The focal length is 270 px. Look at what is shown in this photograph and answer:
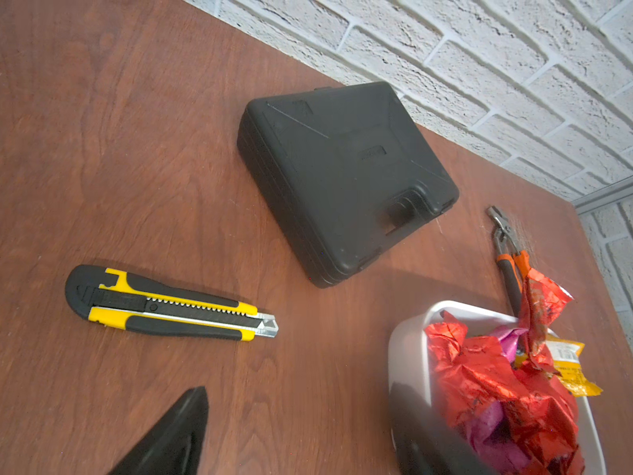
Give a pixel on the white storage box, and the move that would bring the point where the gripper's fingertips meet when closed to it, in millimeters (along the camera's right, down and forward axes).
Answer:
(407, 357), offset (92, 55, 164)

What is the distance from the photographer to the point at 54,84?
9.74 inches

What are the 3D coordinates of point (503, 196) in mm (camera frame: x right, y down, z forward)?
(372, -76, 558)

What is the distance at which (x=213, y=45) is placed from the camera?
36.1 cm

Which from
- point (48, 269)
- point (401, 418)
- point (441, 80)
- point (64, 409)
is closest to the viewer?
point (401, 418)

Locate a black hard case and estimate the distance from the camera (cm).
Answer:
[342, 177], 27.7 cm

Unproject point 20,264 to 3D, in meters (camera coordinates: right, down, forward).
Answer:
(-0.225, 0.019, 0.187)

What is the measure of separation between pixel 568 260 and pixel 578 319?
129 millimetres

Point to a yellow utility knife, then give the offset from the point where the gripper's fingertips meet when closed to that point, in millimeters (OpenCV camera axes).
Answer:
[168, 303], offset (-115, -2, 114)

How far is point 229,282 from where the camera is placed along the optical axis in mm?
250

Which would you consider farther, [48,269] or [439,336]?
[439,336]

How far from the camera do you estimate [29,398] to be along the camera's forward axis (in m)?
0.164

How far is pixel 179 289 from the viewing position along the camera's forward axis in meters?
0.216

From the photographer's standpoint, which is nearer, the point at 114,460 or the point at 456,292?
the point at 114,460

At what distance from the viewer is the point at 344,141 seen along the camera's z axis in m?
0.298

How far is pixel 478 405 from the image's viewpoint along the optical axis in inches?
9.64

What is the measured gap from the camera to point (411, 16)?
410 millimetres

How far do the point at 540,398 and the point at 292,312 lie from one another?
240 mm

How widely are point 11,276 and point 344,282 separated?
287 millimetres

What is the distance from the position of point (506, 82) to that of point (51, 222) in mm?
662
